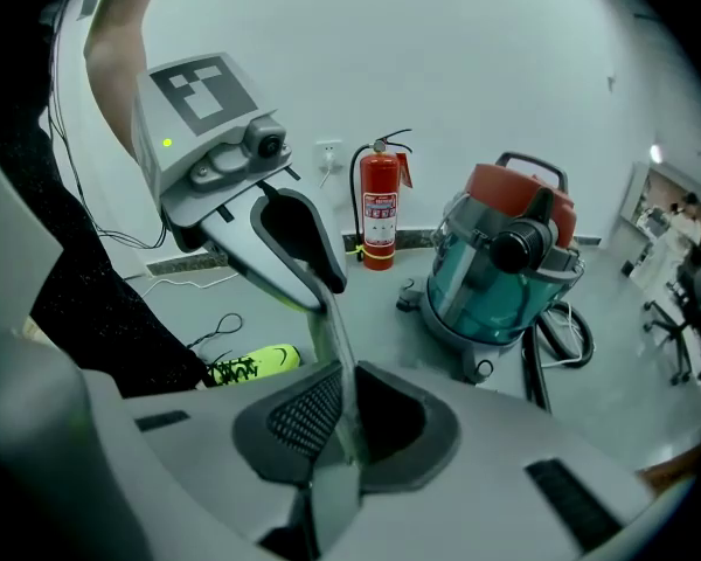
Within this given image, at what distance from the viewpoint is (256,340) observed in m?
0.48

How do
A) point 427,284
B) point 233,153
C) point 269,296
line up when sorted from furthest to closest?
1. point 269,296
2. point 427,284
3. point 233,153

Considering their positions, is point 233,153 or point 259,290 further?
point 259,290

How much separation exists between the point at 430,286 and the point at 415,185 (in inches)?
16.05

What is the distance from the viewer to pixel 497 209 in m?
0.21

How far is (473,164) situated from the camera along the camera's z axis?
533 mm

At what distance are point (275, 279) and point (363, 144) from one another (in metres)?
0.60

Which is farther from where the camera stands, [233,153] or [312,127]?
[312,127]

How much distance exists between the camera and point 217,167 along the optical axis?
0.08 meters

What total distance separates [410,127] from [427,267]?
522mm

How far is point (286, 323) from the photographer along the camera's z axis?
524 mm

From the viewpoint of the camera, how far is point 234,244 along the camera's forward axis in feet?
0.30

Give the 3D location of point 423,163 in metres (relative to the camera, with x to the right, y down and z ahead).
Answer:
(0.266, -0.425, 0.540)

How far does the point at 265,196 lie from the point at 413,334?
0.49m

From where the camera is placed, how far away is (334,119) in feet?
1.44

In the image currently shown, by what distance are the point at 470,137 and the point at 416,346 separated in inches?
29.84

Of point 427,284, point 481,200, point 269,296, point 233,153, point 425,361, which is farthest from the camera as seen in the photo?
point 269,296

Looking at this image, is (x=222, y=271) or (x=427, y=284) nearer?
(x=427, y=284)

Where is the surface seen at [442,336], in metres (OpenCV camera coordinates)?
(0.232, 0.142, 0.408)

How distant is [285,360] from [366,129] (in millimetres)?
719

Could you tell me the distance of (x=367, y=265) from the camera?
708mm

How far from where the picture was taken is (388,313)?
0.54 metres

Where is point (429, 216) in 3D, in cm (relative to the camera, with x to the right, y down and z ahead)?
(33.6, -27.0, 68.7)
